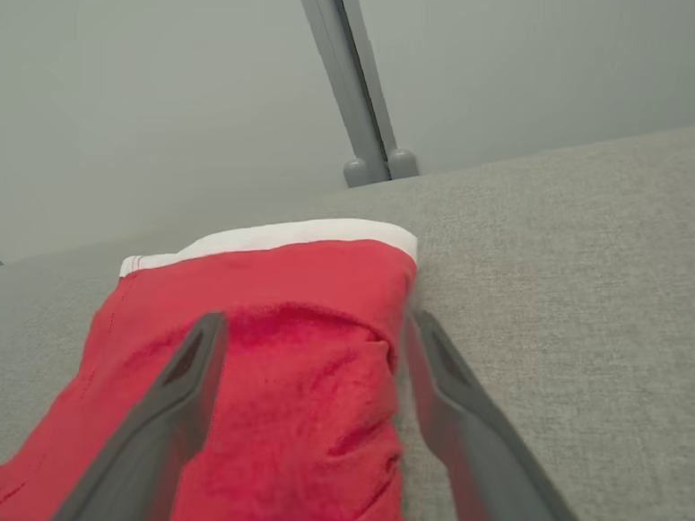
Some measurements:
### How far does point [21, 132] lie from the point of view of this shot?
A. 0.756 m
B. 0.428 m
A

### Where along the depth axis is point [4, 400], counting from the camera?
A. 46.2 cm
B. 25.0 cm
B

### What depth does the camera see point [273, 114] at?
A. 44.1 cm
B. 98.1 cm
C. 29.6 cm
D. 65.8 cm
D

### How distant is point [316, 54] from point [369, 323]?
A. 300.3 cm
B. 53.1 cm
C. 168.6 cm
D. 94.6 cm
B

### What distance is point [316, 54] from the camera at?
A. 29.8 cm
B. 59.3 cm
B

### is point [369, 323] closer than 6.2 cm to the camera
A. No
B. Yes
A

